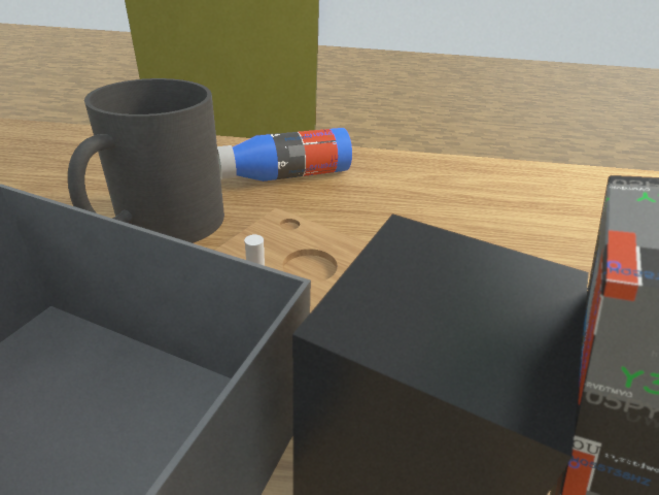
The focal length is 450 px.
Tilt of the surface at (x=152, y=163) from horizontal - 90°
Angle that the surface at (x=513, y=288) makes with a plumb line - 90°
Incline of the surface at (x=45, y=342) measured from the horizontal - 0°
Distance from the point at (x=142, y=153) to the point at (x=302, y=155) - 0.16 meters
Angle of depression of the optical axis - 36°
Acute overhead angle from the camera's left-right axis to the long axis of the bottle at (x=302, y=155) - 20°
